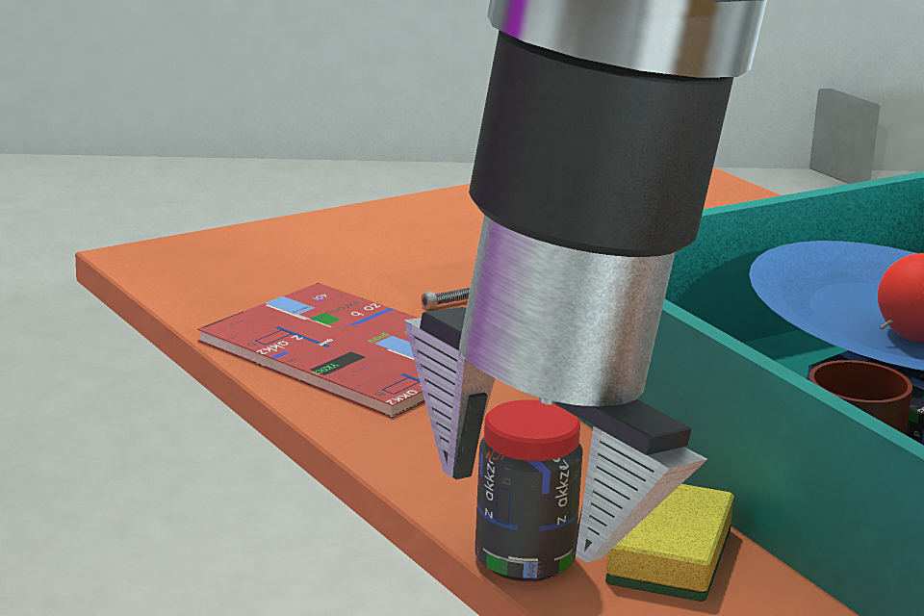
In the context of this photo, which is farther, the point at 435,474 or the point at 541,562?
the point at 435,474

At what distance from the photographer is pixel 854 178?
440.1 centimetres

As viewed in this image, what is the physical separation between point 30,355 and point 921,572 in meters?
2.506

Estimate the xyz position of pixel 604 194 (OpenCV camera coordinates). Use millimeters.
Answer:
(38, -30, 469)

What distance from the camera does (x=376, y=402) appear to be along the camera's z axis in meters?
1.311

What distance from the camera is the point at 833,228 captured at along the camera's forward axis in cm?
145.8

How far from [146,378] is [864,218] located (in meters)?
1.970

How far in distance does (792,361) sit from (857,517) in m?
0.368

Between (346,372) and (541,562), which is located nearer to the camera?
(541,562)

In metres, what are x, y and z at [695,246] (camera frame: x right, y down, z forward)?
(0.182, -0.048, 1.387)

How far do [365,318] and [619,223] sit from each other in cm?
98.5

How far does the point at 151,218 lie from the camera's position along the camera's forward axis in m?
4.011

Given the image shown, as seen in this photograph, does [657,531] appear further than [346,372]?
No

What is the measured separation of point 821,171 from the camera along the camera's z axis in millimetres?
4493

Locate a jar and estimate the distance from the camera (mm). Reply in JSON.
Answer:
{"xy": [528, 490], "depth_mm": 1065}

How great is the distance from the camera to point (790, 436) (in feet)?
3.614

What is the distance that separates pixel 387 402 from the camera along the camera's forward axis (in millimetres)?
1301

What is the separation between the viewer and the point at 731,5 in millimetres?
458

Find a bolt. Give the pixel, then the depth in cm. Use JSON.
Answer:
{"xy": [443, 297], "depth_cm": 149.9}
